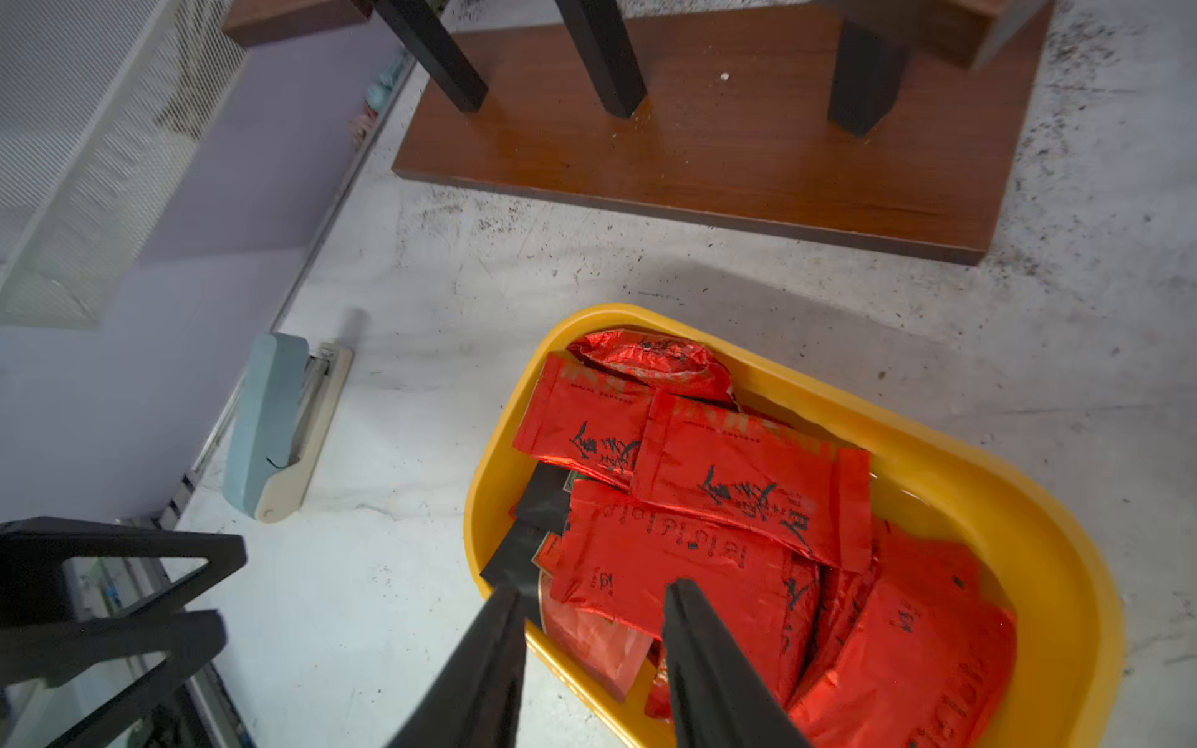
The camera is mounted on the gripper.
(1) Can the hand, opened 40mm, get around the red tea bag @ <729, 469>? True or false?
Solution: False.
(2) So how far is the red foil pouch @ <916, 679> from the red tea bag @ <729, 469> (mm)?
Solution: Approximately 96mm.
